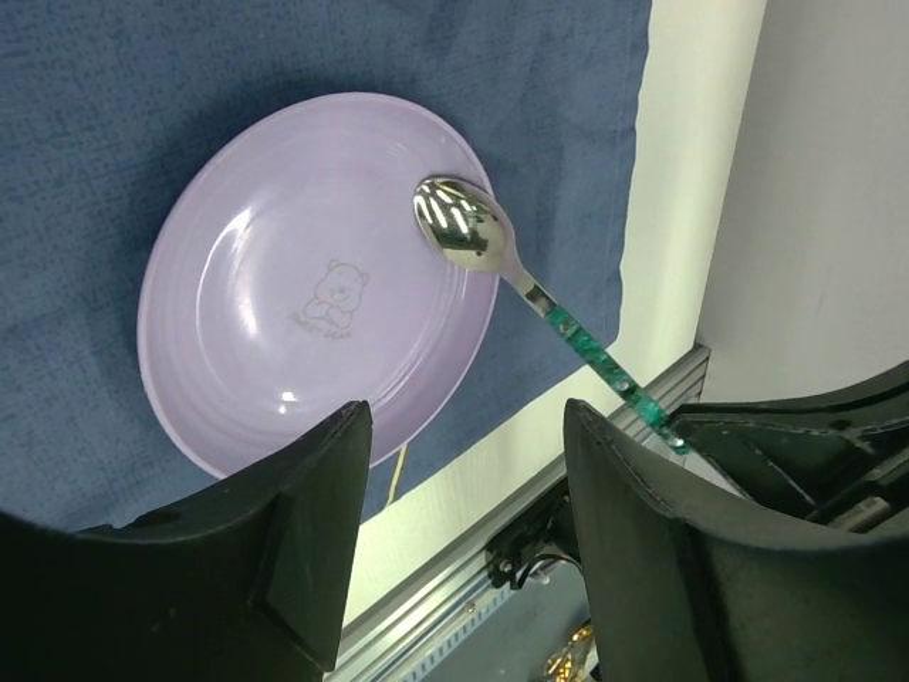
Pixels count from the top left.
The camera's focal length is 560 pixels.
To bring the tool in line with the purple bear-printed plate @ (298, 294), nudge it left.
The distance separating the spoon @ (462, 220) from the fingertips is 17 cm.
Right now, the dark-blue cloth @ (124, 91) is 16 cm from the gripper tips.
